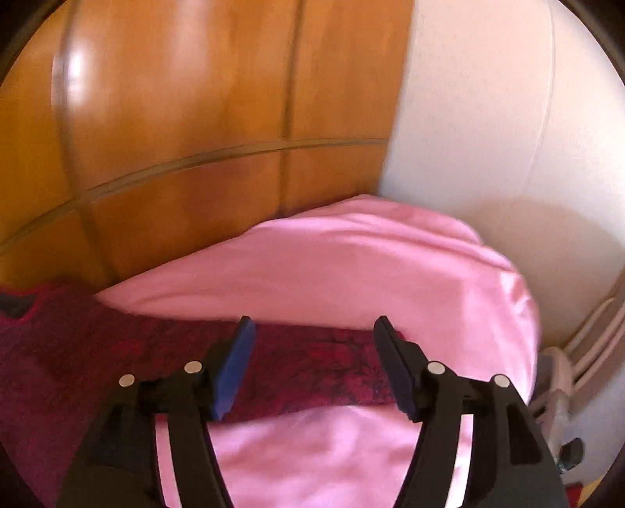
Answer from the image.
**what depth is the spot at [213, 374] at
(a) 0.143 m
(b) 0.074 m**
b

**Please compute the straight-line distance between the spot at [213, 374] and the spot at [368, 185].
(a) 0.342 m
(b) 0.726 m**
b

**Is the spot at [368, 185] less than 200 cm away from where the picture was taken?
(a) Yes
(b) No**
a

